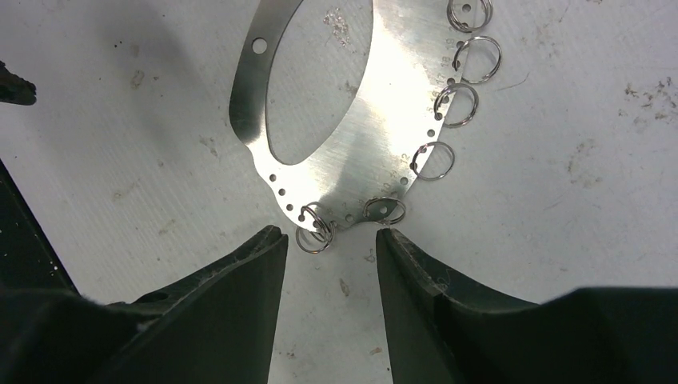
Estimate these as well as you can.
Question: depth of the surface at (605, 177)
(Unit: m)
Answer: 0.182 m

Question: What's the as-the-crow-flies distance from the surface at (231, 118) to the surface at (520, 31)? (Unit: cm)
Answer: 16.4 cm

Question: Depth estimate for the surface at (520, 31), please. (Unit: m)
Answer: 0.180 m

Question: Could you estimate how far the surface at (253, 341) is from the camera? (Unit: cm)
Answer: 9.7 cm

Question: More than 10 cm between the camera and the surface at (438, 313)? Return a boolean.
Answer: false

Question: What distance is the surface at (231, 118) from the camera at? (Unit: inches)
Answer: 7.9 in

